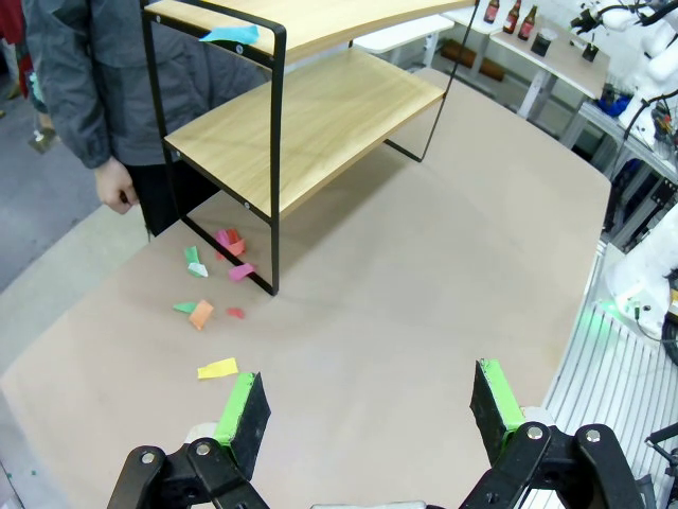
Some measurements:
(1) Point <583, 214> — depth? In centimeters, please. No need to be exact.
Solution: 72 centimeters
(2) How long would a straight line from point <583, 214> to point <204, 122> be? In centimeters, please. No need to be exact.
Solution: 75 centimeters
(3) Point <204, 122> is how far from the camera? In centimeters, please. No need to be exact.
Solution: 46 centimeters
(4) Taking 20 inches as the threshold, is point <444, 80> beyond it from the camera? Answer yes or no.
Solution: yes
